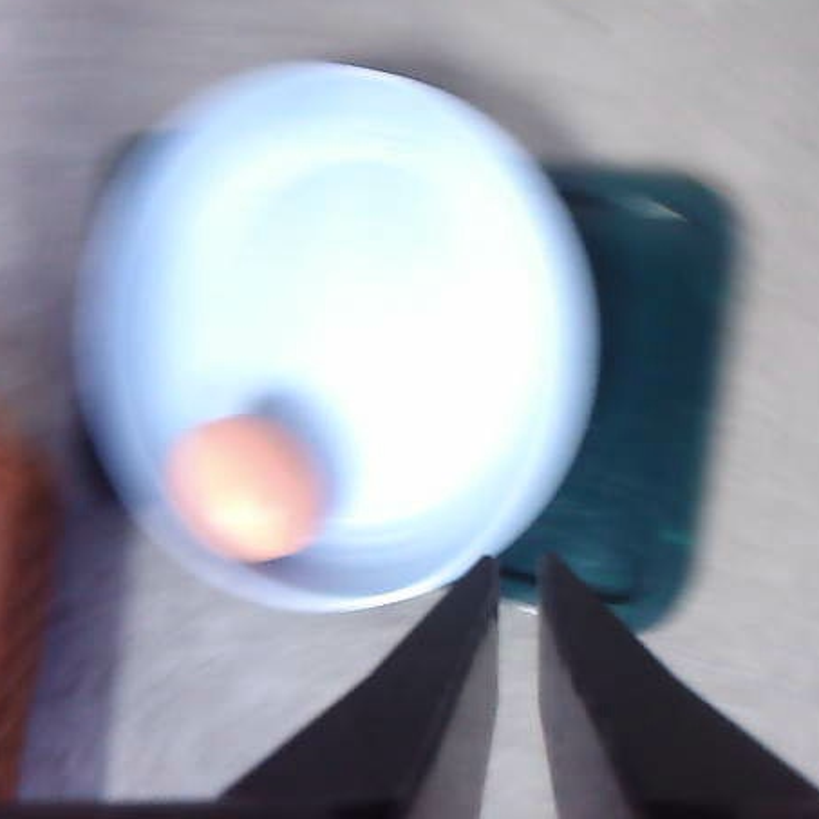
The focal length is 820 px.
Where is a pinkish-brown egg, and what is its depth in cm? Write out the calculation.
Position in the image: (243, 483)
Edge pixels: (226, 419), (266, 560)
Size in pixels = √((266 − 226)² + (560 − 419)²) = 147 px
Physical size ≈ 5.5 cm
Distance from the camera = focal length × physical size / size in pixels = 820 × 5.5 / 147 = 30.7 cm
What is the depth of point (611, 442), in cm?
30.3
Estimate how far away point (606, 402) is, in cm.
30.5
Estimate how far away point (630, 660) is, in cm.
8.9
